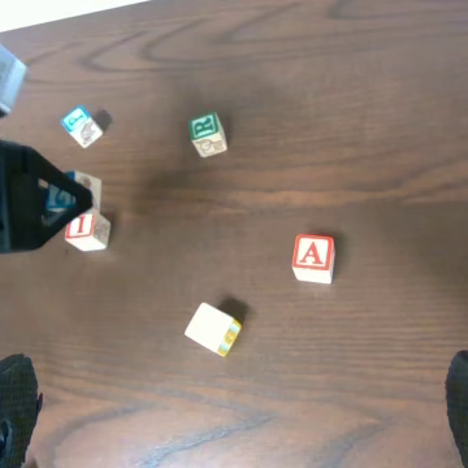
L/R of the cube at <215, 326> w.r.t. gripper = Left.
remaining end effector advance to the cube at <215, 326> = 8.0 in.
